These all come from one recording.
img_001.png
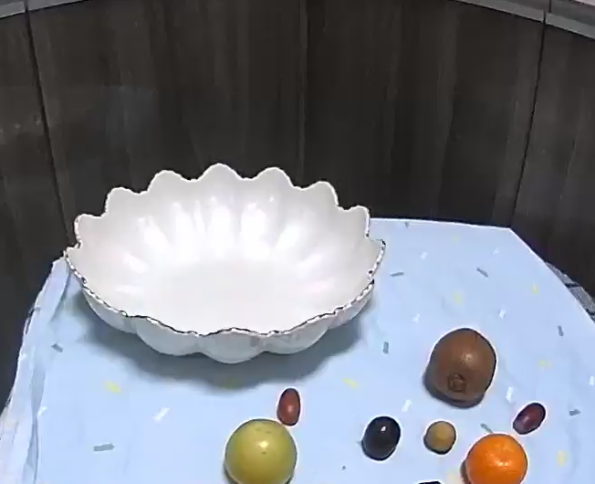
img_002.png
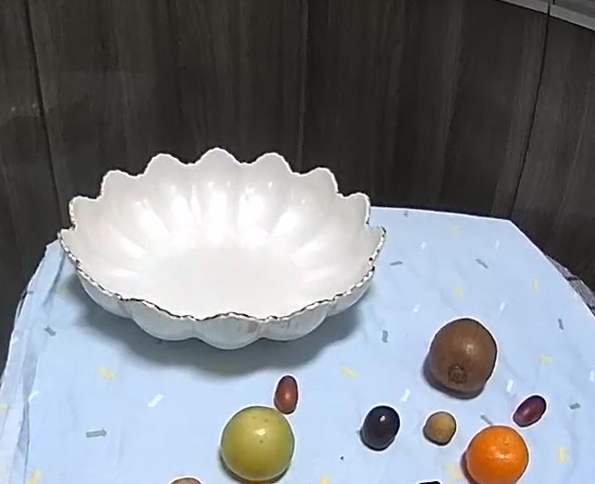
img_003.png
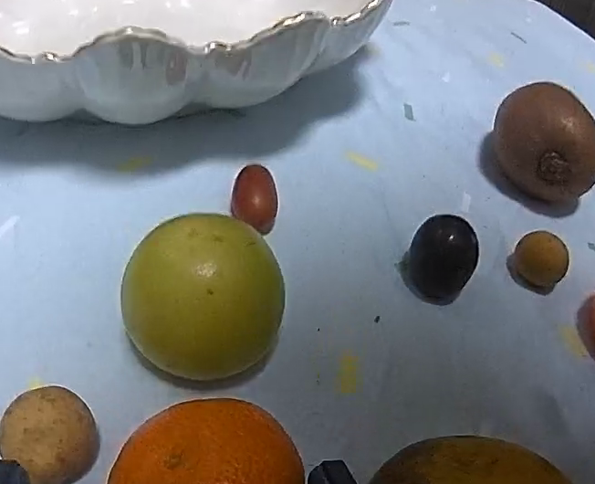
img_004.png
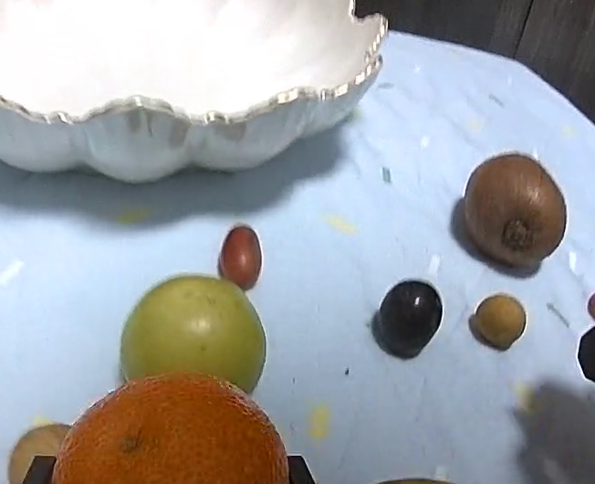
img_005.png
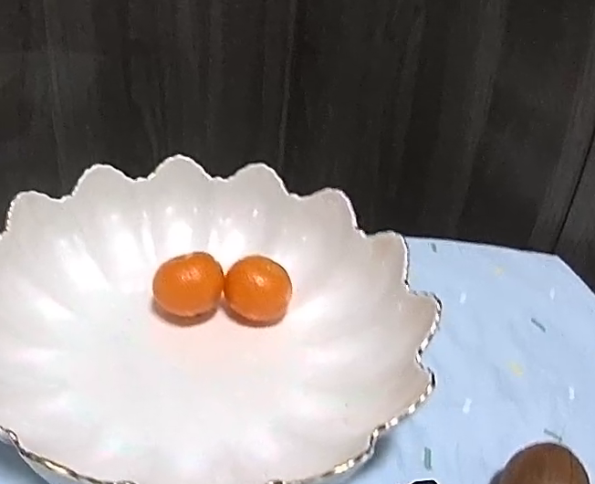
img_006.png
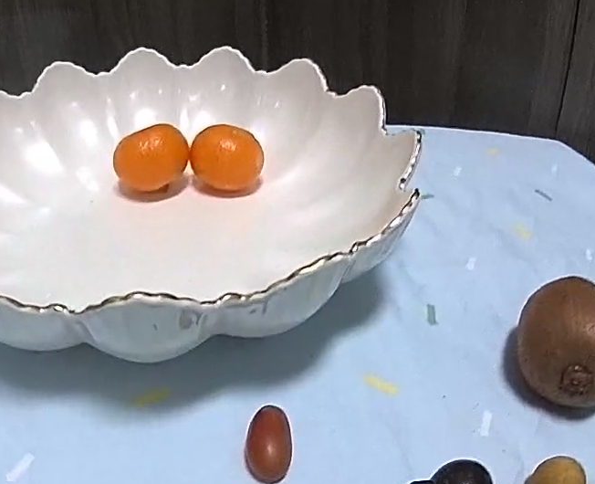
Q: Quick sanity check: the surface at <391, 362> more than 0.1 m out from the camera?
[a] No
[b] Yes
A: [b] Yes
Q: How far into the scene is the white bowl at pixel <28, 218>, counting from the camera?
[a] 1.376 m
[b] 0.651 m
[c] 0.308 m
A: [c] 0.308 m
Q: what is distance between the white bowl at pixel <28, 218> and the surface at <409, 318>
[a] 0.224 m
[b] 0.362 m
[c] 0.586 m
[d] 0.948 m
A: [a] 0.224 m
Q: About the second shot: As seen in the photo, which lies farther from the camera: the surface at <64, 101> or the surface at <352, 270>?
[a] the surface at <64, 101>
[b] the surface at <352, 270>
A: [a] the surface at <64, 101>
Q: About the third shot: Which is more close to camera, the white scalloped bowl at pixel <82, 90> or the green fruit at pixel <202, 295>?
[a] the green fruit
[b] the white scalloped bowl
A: [a] the green fruit
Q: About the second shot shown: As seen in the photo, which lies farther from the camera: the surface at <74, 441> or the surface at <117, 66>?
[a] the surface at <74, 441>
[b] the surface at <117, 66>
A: [b] the surface at <117, 66>
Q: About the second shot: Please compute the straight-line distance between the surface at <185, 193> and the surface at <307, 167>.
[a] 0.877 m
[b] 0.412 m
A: [b] 0.412 m
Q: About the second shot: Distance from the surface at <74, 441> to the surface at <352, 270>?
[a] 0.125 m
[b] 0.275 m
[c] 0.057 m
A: [b] 0.275 m
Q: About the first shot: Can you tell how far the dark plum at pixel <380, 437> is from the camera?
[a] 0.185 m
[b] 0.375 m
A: [b] 0.375 m
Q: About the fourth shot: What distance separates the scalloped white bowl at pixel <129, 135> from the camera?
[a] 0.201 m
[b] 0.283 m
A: [a] 0.201 m
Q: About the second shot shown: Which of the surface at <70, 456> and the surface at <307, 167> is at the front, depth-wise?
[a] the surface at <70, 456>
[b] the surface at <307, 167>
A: [a] the surface at <70, 456>
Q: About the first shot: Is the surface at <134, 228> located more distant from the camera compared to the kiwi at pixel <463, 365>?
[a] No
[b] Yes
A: [b] Yes
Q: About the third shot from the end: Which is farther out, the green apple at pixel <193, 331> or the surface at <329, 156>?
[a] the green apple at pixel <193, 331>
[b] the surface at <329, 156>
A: [b] the surface at <329, 156>
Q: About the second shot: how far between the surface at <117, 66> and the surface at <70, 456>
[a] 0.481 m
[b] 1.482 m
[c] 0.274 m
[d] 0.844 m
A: [a] 0.481 m
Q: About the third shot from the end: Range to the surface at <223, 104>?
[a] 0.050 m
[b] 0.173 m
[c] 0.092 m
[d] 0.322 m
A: [d] 0.322 m
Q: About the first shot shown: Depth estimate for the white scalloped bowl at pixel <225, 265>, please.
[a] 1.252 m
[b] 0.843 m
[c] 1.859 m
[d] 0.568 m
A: [d] 0.568 m
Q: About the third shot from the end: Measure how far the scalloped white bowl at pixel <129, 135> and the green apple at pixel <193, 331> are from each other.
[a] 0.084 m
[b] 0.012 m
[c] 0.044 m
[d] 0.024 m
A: [a] 0.084 m
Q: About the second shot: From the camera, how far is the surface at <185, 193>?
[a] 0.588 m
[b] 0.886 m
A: [a] 0.588 m
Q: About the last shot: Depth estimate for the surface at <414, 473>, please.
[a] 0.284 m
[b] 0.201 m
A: [b] 0.201 m
